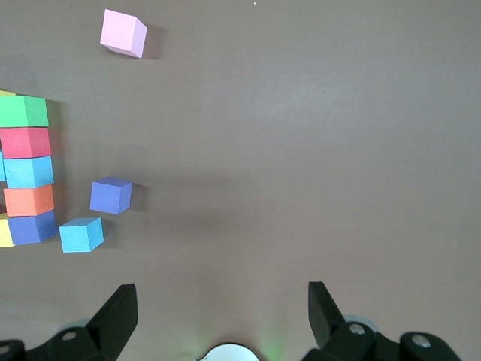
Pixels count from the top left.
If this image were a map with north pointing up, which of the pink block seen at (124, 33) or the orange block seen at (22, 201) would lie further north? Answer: the pink block
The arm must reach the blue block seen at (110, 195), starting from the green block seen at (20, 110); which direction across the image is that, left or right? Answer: right
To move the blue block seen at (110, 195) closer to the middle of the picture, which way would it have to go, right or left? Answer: right
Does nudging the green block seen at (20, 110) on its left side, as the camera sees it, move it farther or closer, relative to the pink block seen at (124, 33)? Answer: closer
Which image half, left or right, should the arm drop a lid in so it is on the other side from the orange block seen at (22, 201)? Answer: right
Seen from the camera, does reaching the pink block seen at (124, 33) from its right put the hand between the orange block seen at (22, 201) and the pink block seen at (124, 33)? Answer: no
